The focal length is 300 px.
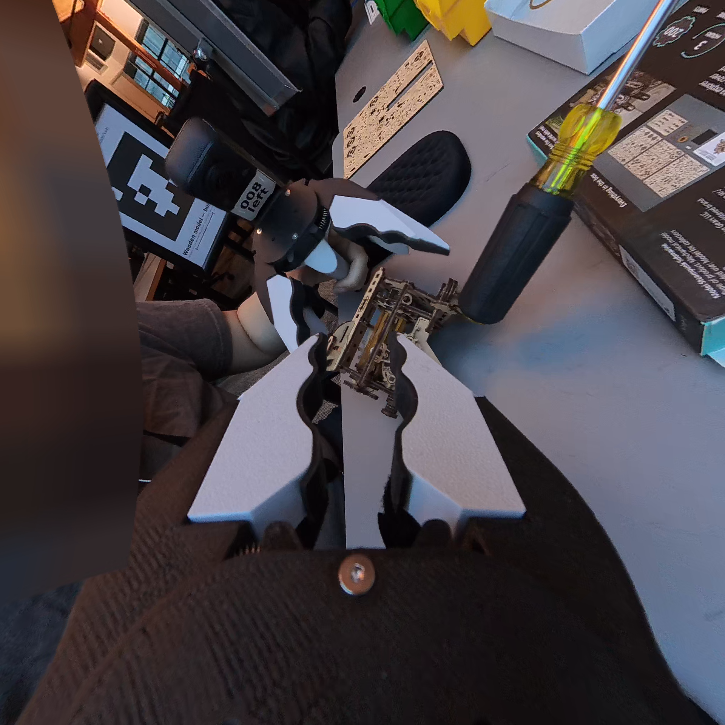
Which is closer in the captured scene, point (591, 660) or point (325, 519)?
point (591, 660)

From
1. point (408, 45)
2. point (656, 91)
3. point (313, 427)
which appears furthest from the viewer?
point (408, 45)

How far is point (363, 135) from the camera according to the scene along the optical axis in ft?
1.66

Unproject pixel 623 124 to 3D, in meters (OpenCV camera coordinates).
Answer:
(0.152, -0.138, 0.176)

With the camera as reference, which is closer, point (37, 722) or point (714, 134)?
point (37, 722)

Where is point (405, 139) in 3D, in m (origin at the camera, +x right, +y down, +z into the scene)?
(0.058, -0.302, 0.412)

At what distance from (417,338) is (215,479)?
157mm

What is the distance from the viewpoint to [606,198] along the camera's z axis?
0.17m

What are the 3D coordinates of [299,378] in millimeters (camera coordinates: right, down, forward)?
(-21, 6, 102)

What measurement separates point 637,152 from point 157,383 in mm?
480

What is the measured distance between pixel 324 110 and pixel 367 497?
1.06 meters

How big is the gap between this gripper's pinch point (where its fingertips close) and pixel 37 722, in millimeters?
135

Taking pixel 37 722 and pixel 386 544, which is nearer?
pixel 37 722

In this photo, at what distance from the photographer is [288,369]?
0.11 meters

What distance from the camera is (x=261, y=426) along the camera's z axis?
84mm

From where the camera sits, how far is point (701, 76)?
15.6 centimetres

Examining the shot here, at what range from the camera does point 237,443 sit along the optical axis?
0.08 meters

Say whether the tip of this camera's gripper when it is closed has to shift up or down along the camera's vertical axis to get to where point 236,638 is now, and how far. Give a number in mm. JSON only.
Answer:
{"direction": "down", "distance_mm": 53}

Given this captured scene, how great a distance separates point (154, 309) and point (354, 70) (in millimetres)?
691

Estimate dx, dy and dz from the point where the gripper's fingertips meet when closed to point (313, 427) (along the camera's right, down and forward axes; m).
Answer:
(-0.012, 0.032, -0.066)

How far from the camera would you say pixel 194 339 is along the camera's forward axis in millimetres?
457

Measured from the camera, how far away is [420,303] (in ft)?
0.70

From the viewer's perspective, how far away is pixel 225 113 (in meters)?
1.02

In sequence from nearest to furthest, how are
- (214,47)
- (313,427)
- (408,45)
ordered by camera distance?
(313,427) < (408,45) < (214,47)

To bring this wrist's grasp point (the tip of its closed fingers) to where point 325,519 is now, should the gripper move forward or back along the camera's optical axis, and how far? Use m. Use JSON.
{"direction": "forward", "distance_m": 0.208}

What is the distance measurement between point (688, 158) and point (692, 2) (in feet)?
0.37

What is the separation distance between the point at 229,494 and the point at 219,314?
480 millimetres
